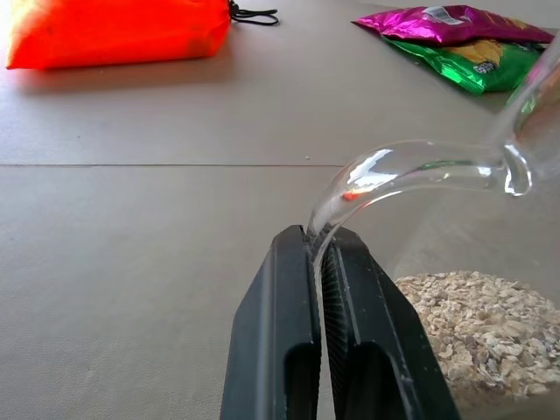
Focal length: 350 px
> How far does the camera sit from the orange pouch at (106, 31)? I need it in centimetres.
25.5 cm
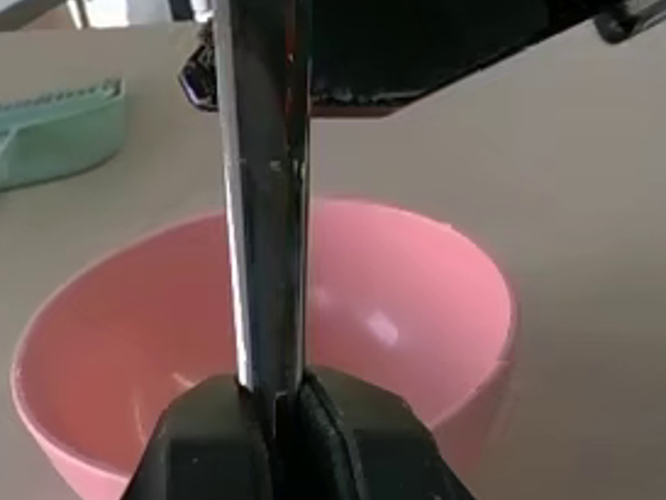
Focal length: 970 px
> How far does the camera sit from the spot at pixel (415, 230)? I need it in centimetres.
27.3 cm
